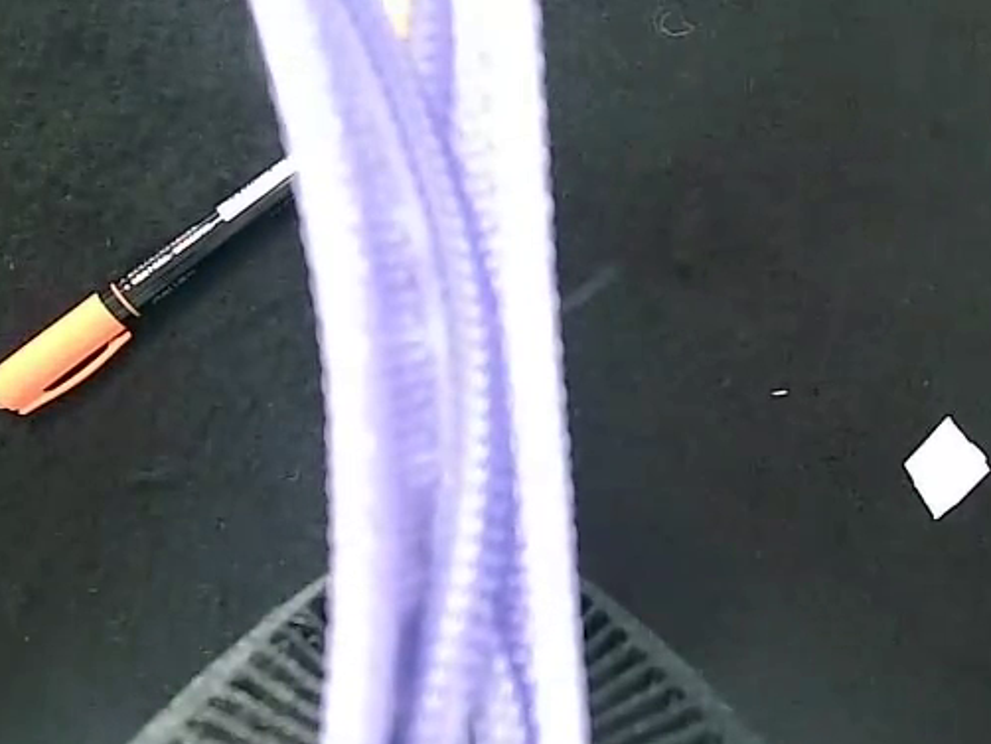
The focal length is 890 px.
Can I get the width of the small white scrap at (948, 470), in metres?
~0.022 metres

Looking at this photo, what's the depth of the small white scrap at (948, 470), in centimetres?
~26.5 centimetres

